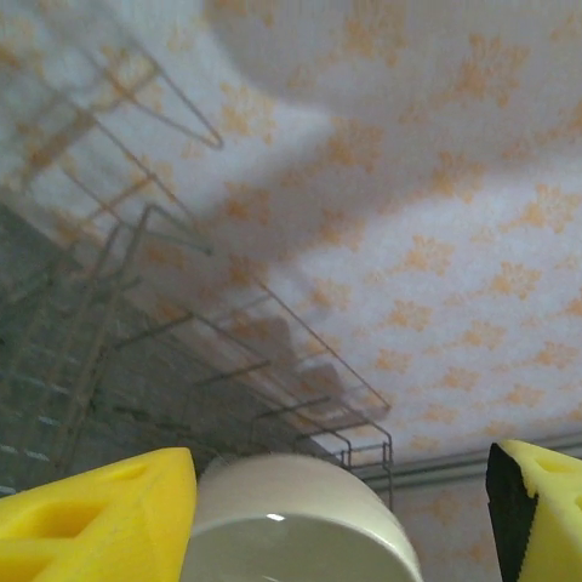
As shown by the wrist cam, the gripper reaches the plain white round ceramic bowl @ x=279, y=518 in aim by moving down.
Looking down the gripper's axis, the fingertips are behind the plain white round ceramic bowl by 0.041 m.
